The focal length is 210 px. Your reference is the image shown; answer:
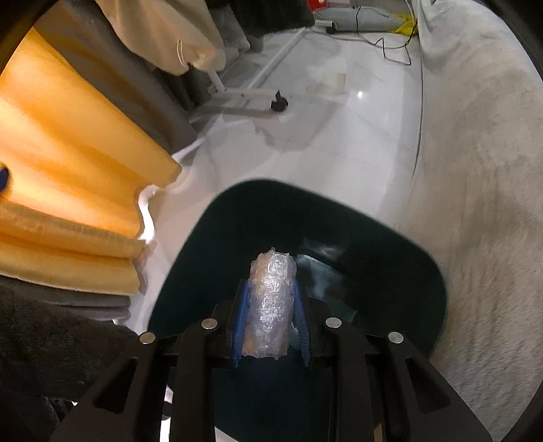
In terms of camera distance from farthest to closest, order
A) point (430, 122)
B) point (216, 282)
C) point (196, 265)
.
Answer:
point (430, 122) → point (216, 282) → point (196, 265)

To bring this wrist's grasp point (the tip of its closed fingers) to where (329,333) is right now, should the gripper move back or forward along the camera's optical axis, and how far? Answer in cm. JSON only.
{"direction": "back", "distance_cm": 5.6}

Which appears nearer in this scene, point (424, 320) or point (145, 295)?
point (424, 320)

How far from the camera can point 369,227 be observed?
0.15m

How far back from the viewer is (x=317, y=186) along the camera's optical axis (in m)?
0.46

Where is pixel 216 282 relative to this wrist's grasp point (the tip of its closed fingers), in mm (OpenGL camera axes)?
(-63, -24, -98)

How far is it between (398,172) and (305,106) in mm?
319

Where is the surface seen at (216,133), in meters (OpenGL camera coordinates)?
(-0.165, 0.291, -0.577)

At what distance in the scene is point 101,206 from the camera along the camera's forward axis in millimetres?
403

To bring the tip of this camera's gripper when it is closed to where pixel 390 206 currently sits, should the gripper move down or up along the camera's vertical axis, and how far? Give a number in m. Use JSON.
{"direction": "up", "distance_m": 0.087}

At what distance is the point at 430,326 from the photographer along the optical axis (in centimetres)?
10.7

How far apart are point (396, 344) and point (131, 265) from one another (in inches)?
24.33

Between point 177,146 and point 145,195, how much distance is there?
0.19 meters

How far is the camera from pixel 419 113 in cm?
43.2

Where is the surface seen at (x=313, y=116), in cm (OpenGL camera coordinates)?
(11.8, 31.0, -50.9)

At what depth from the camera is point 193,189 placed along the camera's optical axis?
0.54m

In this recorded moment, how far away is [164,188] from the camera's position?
576 mm

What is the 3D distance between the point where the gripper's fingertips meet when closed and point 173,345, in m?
0.07

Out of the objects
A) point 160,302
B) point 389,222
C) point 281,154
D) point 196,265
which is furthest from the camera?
point 281,154

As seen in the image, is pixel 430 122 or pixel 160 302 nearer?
pixel 160 302

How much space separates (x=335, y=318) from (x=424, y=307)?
107 millimetres

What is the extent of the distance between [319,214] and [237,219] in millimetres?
81

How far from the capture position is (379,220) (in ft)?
1.32

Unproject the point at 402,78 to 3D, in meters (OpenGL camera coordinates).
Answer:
(0.461, 0.526, -0.476)

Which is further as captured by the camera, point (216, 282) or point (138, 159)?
point (138, 159)

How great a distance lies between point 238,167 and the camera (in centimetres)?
52.3

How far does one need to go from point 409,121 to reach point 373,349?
0.62 meters
